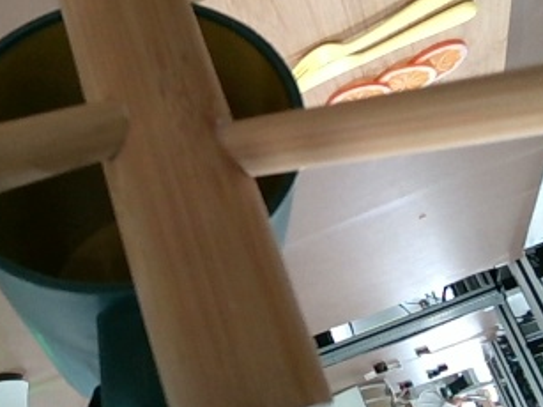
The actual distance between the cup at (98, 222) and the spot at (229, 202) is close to 12 centimetres.
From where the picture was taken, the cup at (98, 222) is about 22 centimetres away.
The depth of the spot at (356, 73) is 59 centimetres.
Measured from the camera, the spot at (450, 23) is 56 centimetres away.
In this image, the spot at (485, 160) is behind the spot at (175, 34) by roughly 85 centimetres.
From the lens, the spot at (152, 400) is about 13 centimetres away.
